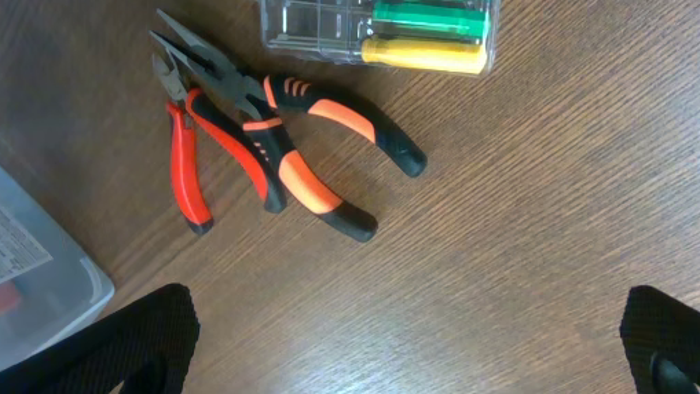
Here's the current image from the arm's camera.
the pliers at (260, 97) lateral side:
Left
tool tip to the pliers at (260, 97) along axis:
148 mm
